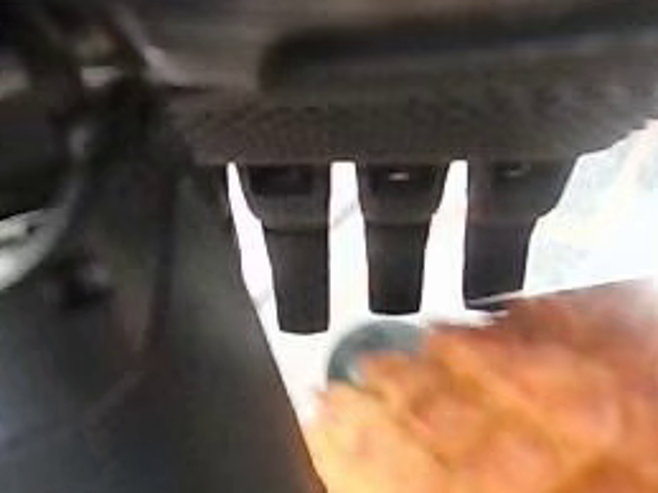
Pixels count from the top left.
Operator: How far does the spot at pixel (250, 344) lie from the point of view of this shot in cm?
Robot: 6.7 cm
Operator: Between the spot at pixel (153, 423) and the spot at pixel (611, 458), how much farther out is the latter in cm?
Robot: 6.1 cm
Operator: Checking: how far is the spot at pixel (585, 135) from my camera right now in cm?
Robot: 7.6 cm
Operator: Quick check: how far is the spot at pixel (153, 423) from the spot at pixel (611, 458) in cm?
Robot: 8.6 cm
